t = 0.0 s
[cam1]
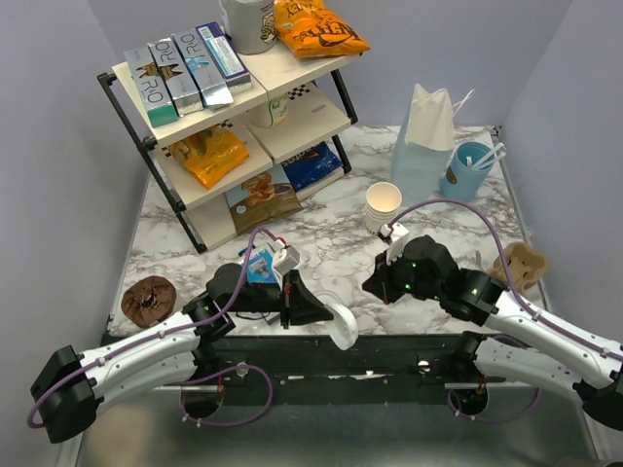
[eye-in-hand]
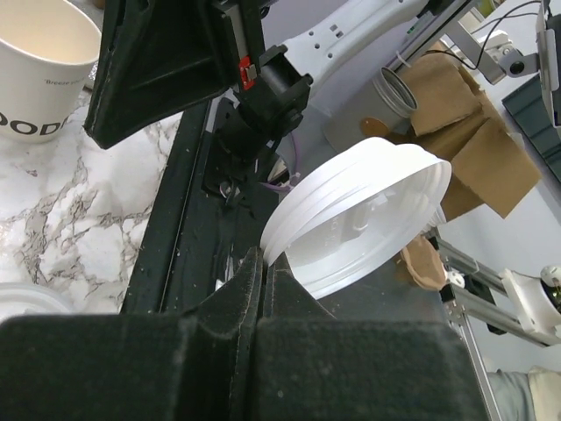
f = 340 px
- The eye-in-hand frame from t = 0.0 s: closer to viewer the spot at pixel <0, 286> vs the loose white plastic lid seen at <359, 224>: The loose white plastic lid seen at <359, 224>
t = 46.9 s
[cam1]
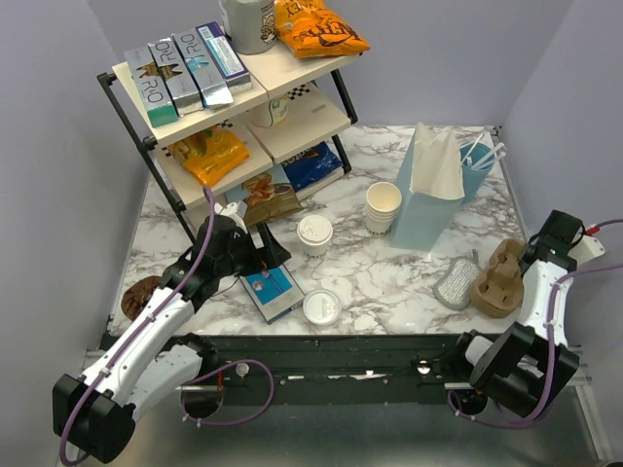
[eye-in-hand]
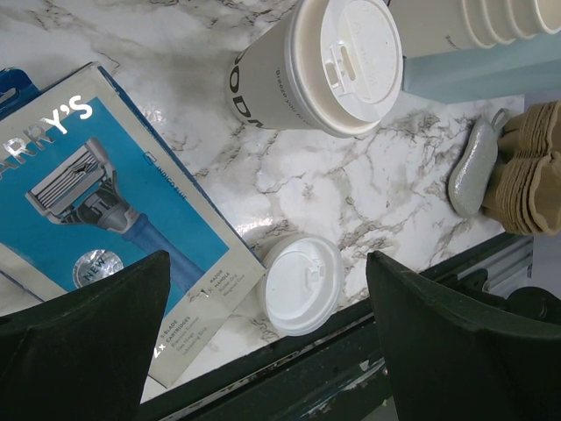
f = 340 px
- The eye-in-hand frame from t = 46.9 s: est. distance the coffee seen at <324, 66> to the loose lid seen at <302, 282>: 20 cm
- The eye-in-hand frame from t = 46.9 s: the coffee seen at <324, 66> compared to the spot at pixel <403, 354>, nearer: The spot at pixel <403, 354>
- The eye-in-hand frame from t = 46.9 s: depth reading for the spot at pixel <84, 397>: 8 cm
